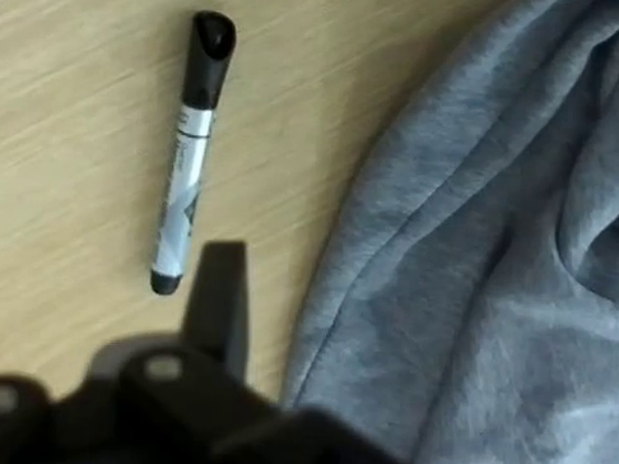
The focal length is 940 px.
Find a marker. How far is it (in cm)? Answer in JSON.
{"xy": [214, 29], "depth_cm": 40.3}
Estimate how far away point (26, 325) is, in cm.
45.2
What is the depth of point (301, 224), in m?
0.47
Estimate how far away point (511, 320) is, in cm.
45.9
